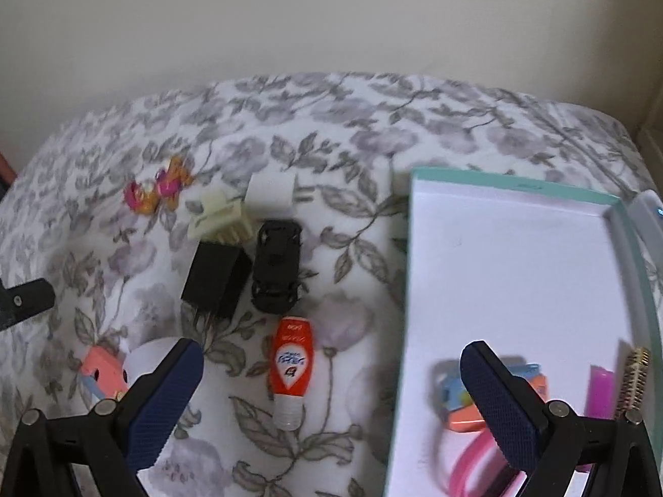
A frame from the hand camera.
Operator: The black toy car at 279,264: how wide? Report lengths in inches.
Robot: 1.4 in
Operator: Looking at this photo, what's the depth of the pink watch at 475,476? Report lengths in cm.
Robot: 14.5 cm
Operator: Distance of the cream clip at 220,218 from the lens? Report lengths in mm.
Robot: 249 mm
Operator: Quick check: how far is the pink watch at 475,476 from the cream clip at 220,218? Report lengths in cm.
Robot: 27.4 cm
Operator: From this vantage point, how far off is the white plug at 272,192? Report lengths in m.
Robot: 0.258 m
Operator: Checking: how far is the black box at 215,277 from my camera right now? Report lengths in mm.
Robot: 219 mm
